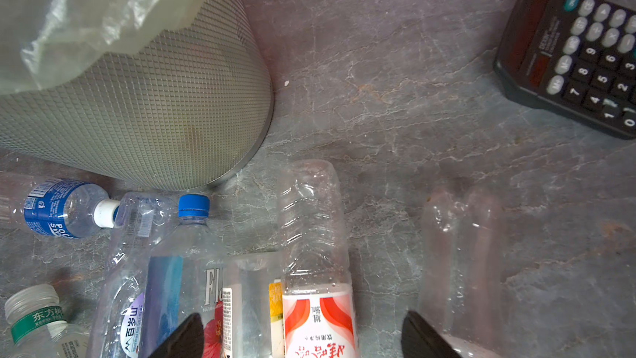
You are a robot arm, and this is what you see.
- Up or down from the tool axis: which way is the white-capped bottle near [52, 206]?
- In the gripper frame, the vertical direction toward the white-capped bottle near [52, 206] is down.
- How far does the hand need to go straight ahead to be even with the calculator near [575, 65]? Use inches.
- The forward offset of the calculator near [575, 65] from the gripper's fingertips along the gripper's pointing direction is 7.7 inches.
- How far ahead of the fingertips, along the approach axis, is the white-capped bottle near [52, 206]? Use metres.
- Projected onto the approach axis, the distance from the fingertips to the white-capped bottle near [52, 206] comes to 0.166 metres.
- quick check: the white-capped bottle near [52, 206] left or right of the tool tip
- With respect to the fingers, the white-capped bottle near [52, 206] is located on the left.
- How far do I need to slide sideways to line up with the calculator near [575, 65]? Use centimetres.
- The lateral move that lines the hand up with the calculator near [575, 65] is 25.7 centimetres to the right.
